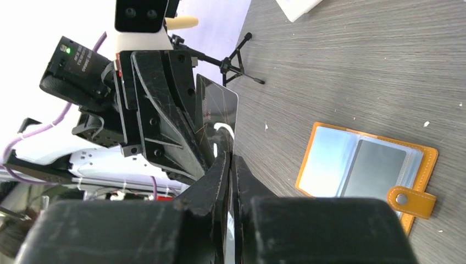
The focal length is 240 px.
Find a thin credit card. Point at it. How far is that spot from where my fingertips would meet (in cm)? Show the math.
Where the fingertips would meet: pixel (229, 159), depth ≈ 14.9 cm
Thin credit card: pixel (376, 168), depth ≈ 24.9 cm
Ahead = object depth − fingertip depth = 24.9 − 14.9 = 10.0 cm
Right of the fingertips ≈ 15.3 cm
Down from the fingertips ≈ 2.0 cm
Total distance = √(ahead² + right² + down²) = √(10.0² + 15.3² + 2.0²) = 18.4 cm
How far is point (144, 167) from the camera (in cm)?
49.8
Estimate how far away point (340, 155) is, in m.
0.295
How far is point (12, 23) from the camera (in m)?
0.562
